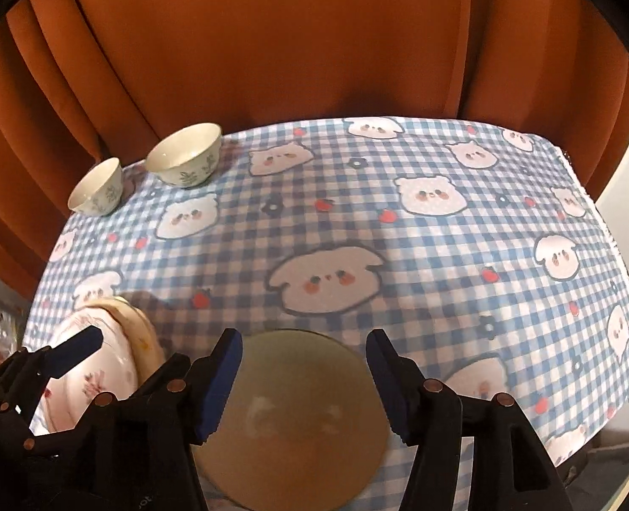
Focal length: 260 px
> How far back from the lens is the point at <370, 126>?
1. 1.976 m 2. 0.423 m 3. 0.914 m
2
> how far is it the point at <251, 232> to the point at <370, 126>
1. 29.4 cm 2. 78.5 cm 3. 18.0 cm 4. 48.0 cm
1
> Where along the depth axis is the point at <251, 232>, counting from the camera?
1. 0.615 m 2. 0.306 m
2
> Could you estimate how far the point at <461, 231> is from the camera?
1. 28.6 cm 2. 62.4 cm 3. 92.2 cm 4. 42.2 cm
1
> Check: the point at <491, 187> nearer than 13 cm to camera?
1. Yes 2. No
2
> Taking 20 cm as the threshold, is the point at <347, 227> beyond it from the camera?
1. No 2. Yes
2
